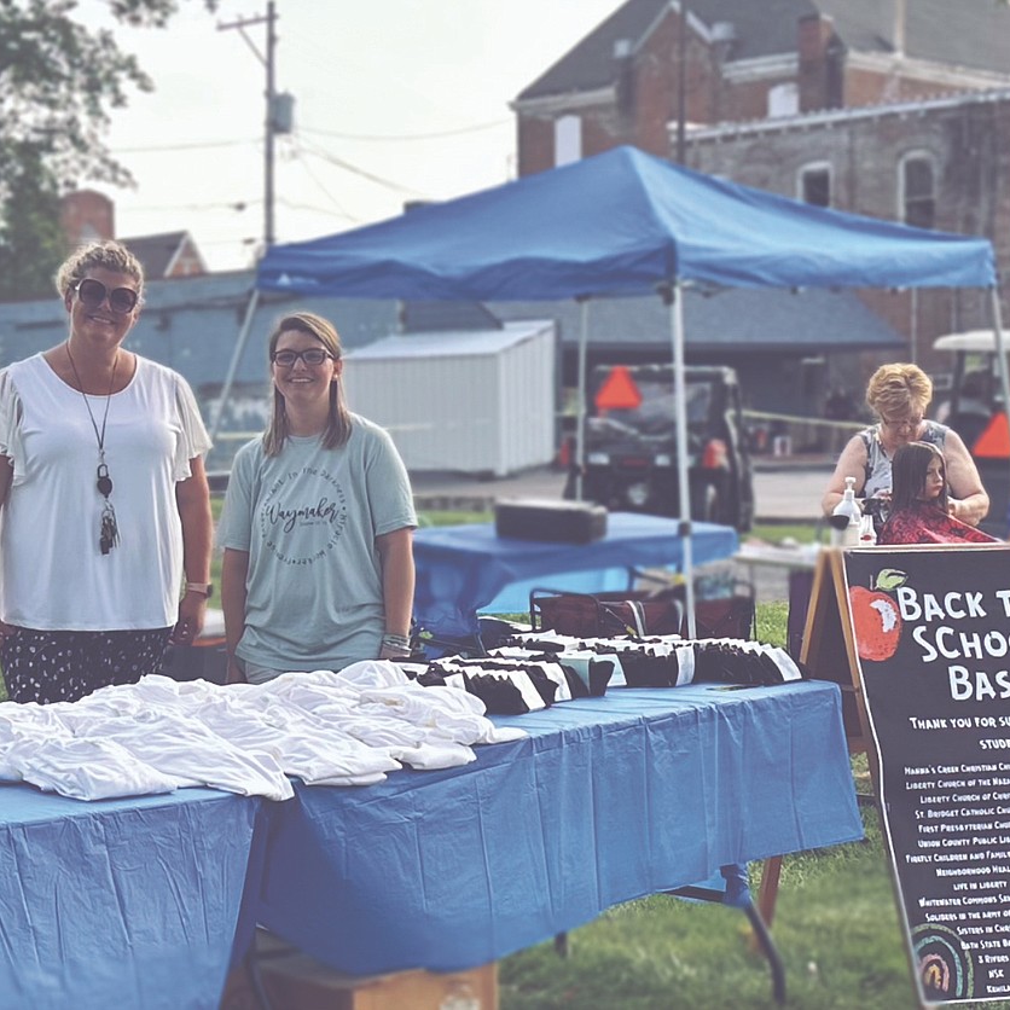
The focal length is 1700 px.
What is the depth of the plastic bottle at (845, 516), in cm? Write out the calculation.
Edge pixels: (848, 476), (844, 547)
Actual span ~ 15.8 cm
Span in the image = sqrt((848 - 844)**2 + (547 - 476)**2) = 71 px
Distance from the camera = focal length * actual span / span in the image = 1700 * 15.8 / 71 = 378.3 cm
